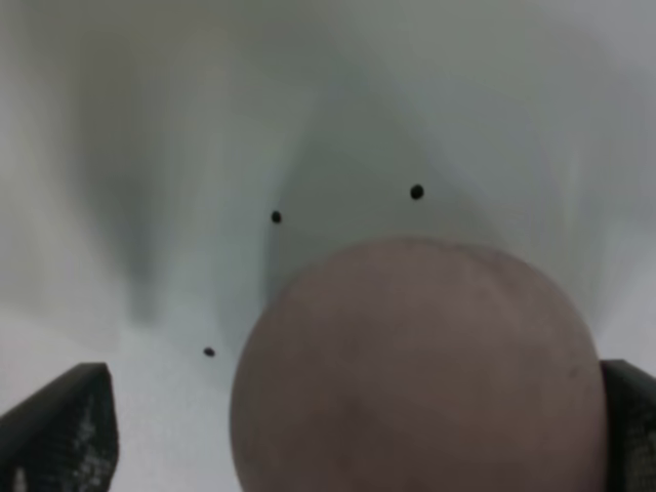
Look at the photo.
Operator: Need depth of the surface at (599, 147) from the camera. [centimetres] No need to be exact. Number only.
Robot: 13
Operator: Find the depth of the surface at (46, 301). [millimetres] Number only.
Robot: 140
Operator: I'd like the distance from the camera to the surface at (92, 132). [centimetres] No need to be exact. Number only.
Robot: 13
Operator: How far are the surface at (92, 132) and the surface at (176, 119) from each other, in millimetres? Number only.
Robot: 18
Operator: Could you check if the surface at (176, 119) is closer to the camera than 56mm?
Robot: No.
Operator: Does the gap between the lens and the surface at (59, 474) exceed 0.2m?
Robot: No.
